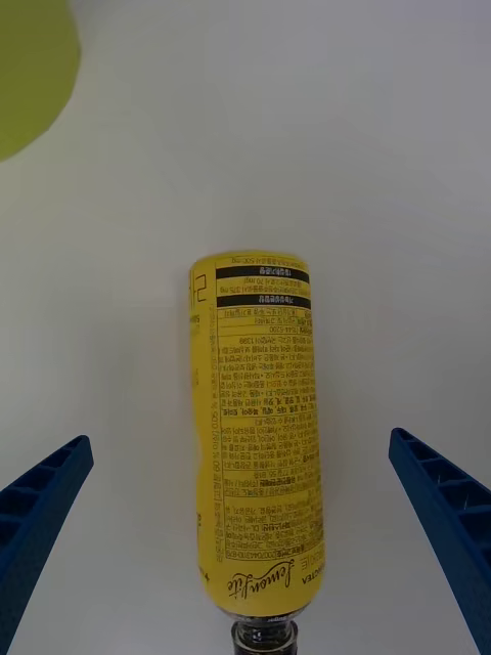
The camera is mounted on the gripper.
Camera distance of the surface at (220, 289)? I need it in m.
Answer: around 0.19m
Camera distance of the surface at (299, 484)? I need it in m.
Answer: around 0.18m
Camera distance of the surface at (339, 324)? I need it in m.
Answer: around 0.24m
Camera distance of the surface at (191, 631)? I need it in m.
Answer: around 0.22m
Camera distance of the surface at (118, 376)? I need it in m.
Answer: around 0.24m
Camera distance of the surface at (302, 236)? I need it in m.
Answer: around 0.24m
